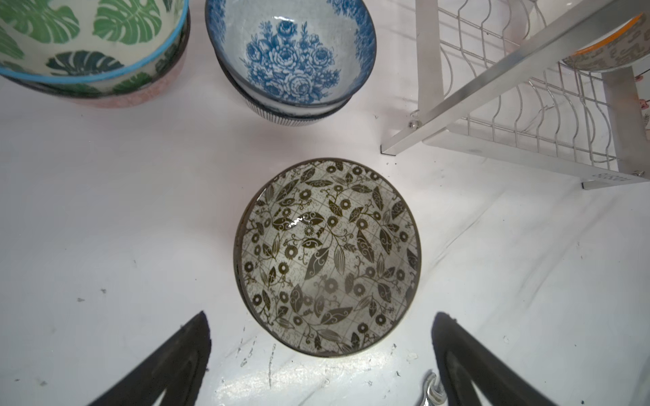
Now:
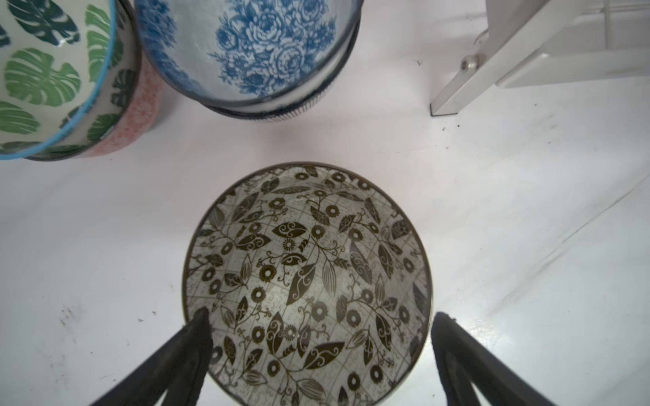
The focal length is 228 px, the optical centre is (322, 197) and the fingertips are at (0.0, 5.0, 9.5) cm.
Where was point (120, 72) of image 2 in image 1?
[172, 45]
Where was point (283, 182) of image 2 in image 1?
[316, 173]
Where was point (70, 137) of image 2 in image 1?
[105, 81]
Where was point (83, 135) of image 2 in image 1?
[115, 83]
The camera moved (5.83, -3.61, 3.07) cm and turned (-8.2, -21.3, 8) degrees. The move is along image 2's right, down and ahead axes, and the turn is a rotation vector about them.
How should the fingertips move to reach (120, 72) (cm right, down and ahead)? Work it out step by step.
In image 1: (172, 45)
Lens distortion: small
With the camera's turn undone = (172, 45) rotated by (8.2, 21.3, -8) degrees = (246, 41)
Shift in x = 246 - 120 = 126 px
Pixels from centre = 246 - 322 = -76 px
Depth = (focal length × move right - pixels from centre × move ahead) / shift = (228 × 5.83 - (-76) × 3.07) / 126 = (1329.24 - (-233.32)) / 126 = 1562.56 / 126 = 12.4 cm
Right of the camera ≈ -11.0 cm
Down from the camera ≈ -6.4 cm
From the fingertips = (right, down, depth) - fingertips = (-11.0, -6.4, 12.4) - (0.0, 5.0, 9.5) = (-11.0, -11.4, 2.9) cm
If I closed now, would that point be between the fingertips? no
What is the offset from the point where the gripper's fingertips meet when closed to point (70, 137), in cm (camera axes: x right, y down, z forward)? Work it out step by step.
In image 1: (105, 81)
Lens distortion: small
With the camera's turn undone = (105, 81) rotated by (8.2, 21.3, -8) degrees = (208, 92)
Shift in x = 208 - 70 = 138 px
Pixels from centre = 208 - 322 = -114 px
Depth = (focal length × move right - pixels from centre × move ahead) / shift = (228 × 5.83 - (-114) × 3.07) / 138 = (1329.24 - (-349.98)) / 138 = 1679.22 / 138 = 12.2 cm
Right of the camera ≈ -13.5 cm
Down from the camera ≈ -3.0 cm
From the fingertips = (right, down, depth) - fingertips = (-13.5, -3.0, 12.2) - (0.0, 5.0, 9.5) = (-13.5, -8.0, 2.7) cm
If I closed now, would that point be between the fingertips? no
